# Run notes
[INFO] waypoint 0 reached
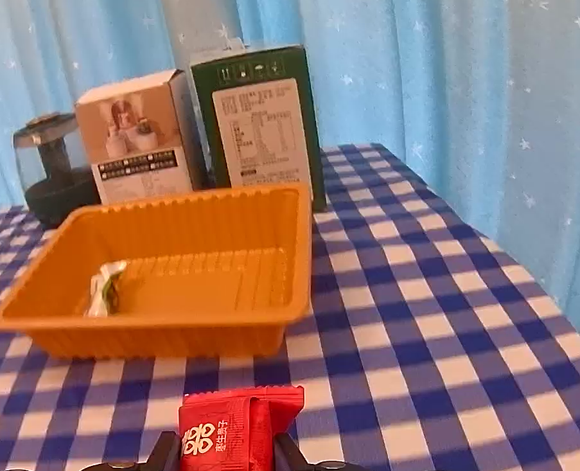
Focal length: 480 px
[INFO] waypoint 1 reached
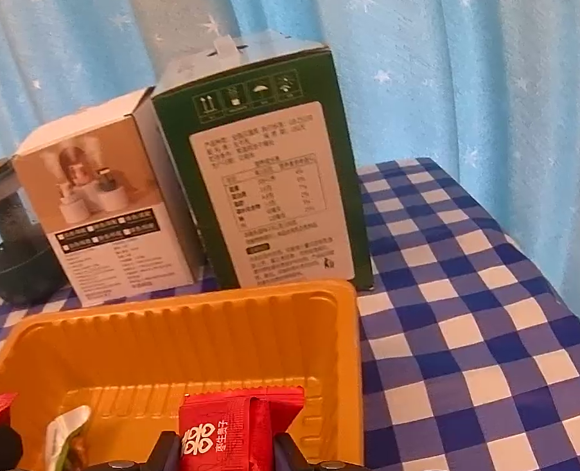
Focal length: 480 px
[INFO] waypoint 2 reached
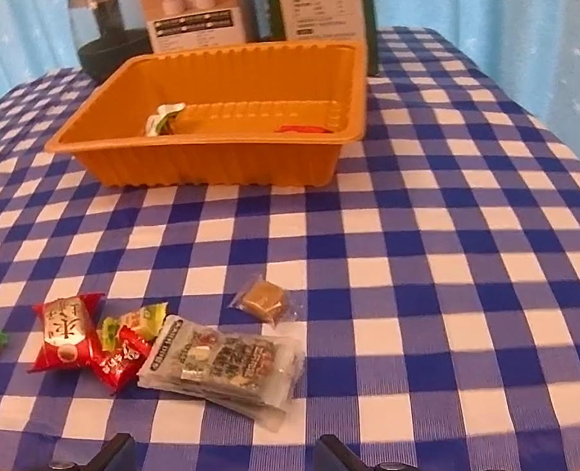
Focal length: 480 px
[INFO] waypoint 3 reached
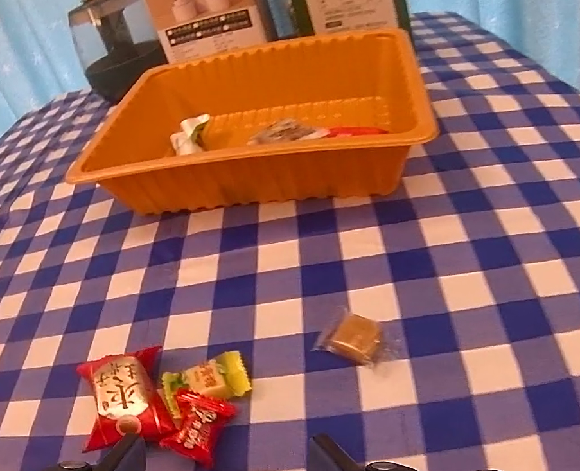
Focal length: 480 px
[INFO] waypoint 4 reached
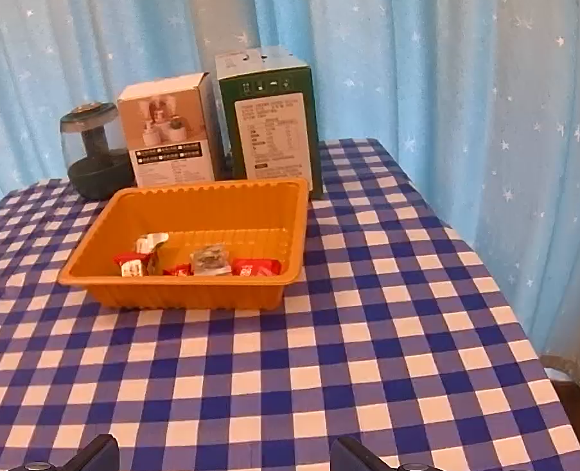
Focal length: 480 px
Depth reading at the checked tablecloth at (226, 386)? 17.1 inches.
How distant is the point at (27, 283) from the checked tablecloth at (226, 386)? 14.5 inches.
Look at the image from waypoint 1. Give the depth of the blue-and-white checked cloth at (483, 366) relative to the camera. 12.2 inches.
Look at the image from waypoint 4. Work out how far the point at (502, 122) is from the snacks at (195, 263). 28.0 inches.
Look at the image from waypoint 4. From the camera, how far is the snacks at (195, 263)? 22.1 inches.
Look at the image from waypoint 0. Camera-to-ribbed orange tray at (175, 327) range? 13.1 inches.
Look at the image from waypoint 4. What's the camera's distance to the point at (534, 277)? 40.9 inches.
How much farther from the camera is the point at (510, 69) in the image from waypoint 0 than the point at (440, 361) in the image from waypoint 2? 19.6 inches.
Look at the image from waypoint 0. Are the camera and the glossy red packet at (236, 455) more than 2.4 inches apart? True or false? True.
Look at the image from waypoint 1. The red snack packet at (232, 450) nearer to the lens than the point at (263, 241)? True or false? True.
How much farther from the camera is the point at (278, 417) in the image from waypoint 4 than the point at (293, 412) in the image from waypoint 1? 10.2 inches.
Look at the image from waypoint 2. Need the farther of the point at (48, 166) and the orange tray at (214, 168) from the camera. The point at (48, 166).
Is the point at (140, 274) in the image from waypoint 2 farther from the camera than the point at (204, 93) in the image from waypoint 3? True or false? False.
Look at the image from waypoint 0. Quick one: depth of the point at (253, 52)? 19.9 inches.
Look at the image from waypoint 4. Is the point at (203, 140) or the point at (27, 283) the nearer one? The point at (27, 283).
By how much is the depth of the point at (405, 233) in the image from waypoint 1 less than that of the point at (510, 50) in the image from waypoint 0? 10.5 inches.
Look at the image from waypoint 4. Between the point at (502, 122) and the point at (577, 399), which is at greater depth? The point at (577, 399).
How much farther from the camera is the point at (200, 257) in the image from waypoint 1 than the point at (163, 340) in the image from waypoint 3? 8.5 inches.
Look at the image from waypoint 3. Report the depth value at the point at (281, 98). 19.1 inches.
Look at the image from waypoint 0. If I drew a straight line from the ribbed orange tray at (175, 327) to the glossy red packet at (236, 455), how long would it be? 8.8 inches.
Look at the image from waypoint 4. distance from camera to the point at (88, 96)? 40.5 inches.
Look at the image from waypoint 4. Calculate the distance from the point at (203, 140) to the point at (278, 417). 19.2 inches.
